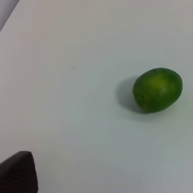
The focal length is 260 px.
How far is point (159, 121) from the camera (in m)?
0.314
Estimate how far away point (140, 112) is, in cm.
32.2
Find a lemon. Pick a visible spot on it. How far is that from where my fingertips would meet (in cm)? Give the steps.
Where the fingertips would meet: at (145, 172), depth: about 12.0 cm
Lemon: at (157, 90), depth: about 28.1 cm
Forward = object depth - fingertip depth = 28.1 - 12.0 = 16.1 cm
Right of the fingertips: about 2.0 cm
Down from the fingertips: about -4.8 cm
Straight-line distance = sqrt(forward^2 + right^2 + down^2) = sqrt(16.1^2 + 2.0^2 + (-4.8)^2) = 16.9 cm
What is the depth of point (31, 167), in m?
0.116
